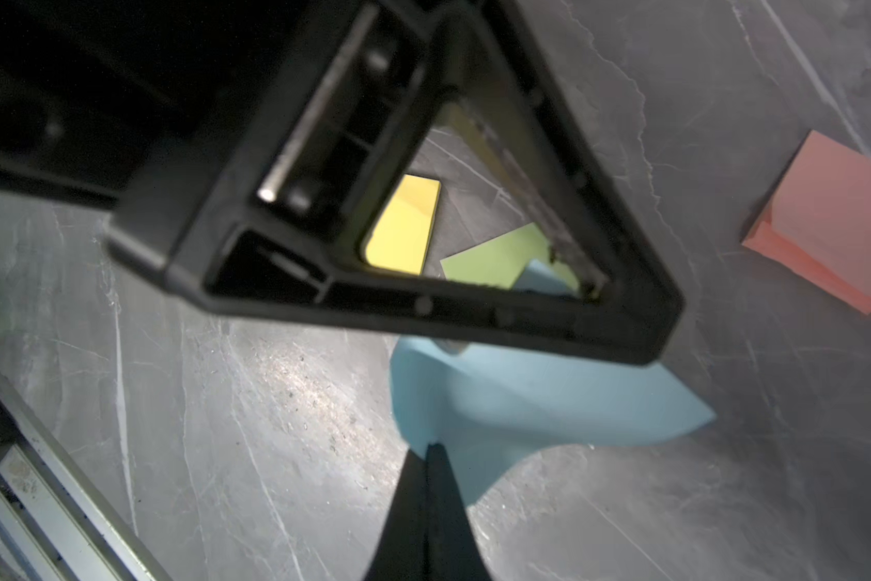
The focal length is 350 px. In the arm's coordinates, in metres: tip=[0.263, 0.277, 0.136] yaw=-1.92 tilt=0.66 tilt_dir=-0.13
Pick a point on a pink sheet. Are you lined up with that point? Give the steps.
Pink sheet: pixel (826, 224)
Spot straight below the gripper: (450, 393)
Gap right in the image ~ 0.206 m
Gap up in the image ~ 0.090 m
Image right, in the arm's axes = (cos(yaw), sin(yaw)) = (cos(-1.92), sin(-1.92)) = (-0.342, -0.940)
Image up, in the arm's axes = (-sin(yaw), cos(yaw)) = (0.940, -0.342)
Move = gap right * image right + gap up * image up = 0.206 * (-0.342, -0.940) + 0.090 * (0.940, -0.342) = (0.014, -0.224) m
Target = tip + move = (0.263, 0.277) + (0.014, -0.224) = (0.277, 0.053) m
Distance to move = sqrt(0.014**2 + (-0.224)**2) = 0.224 m
Lined up (within 0.02 m)? 0.224 >= 0.02, so no
